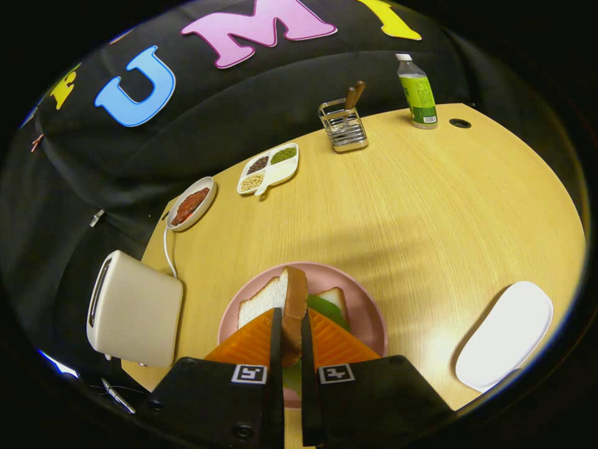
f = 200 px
How long would a straight line from the cream toaster seen at (136, 308) to point (428, 191) be?
[A] 99.2 cm
[B] 48.4 cm
=> [B] 48.4 cm
For this photo, is the pink plate seen at (369, 305) or the wooden table seen at (419, 206) closer to the camera?
[A] the wooden table
[B] the pink plate
=> [B] the pink plate
How far does point (321, 331) lie from the point of view of this shot?
[A] 5.4 cm
[B] 10.7 cm
[C] 21.0 cm
[D] 41.4 cm
=> [B] 10.7 cm
Along the viewing direction, how far away is the cream toaster seen at (136, 308)?
[A] 12.7 cm
[B] 36.5 cm
[C] 21.6 cm
=> [C] 21.6 cm
The wooden table seen at (419, 206) is how far from the pink plate seen at (369, 305)?
[A] 5.6 cm
[B] 8.0 cm
[C] 11.5 cm
[D] 16.6 cm
=> [D] 16.6 cm
